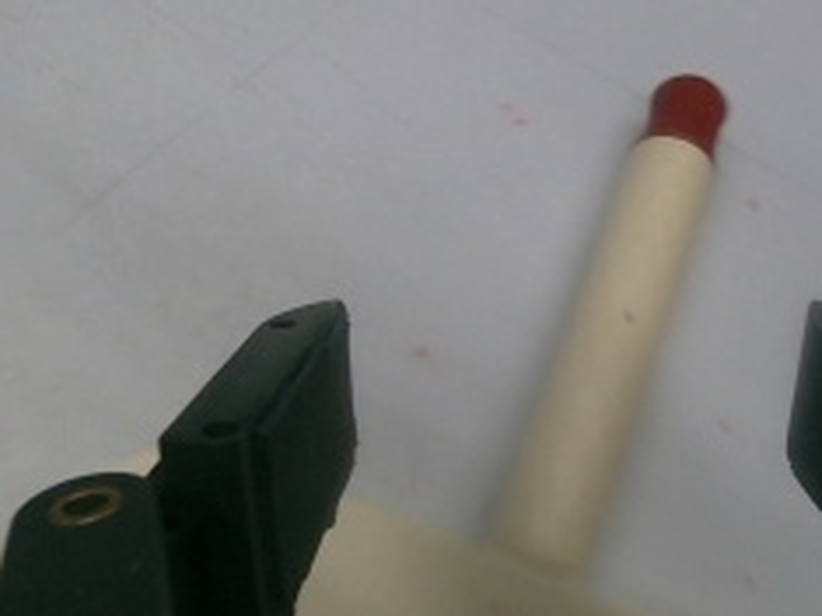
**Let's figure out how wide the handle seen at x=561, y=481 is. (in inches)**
Close to 0.8 inches.

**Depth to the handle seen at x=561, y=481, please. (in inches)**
Depth: 6.4 inches.

